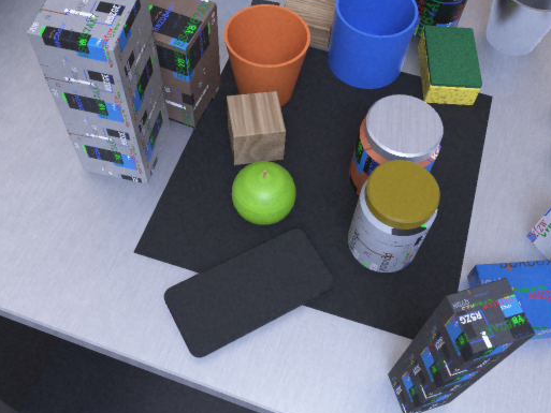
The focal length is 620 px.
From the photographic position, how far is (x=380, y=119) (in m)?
0.561

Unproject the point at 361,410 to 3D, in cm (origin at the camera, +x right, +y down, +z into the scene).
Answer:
(7.3, 17.3, 53.1)

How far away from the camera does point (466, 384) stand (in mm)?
469

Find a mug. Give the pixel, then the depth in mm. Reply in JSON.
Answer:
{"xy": [375, 17], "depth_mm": 720}

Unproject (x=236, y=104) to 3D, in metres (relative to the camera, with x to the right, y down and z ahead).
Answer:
(-0.038, -0.101, 0.619)

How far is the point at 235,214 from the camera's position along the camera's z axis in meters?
0.617

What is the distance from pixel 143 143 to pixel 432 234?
29.3 cm

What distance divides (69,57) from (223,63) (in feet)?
0.839

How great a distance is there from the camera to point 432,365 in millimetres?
435

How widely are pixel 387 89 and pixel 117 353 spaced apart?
0.401m

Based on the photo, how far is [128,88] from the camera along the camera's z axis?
516 millimetres

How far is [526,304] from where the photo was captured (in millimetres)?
553

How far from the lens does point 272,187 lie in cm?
56.9

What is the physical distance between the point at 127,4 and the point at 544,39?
0.524 m

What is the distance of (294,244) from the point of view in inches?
23.38

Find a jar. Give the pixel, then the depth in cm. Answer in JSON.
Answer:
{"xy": [393, 215], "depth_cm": 50.6}
